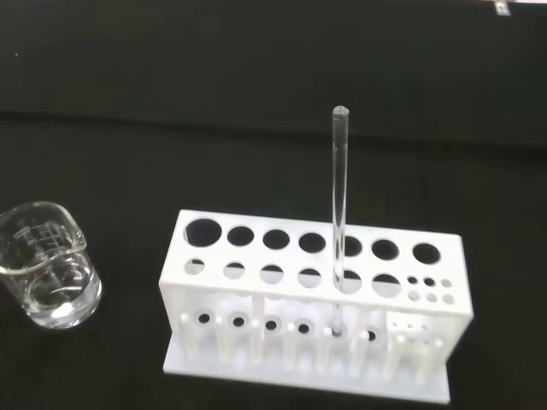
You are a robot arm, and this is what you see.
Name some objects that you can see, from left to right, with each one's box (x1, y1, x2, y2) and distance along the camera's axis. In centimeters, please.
- clear glass beaker: [0, 202, 102, 329]; 39.1 cm
- white test tube rack: [160, 210, 473, 403]; 46.3 cm
- glass stirring rod: [332, 106, 350, 337]; 26.6 cm

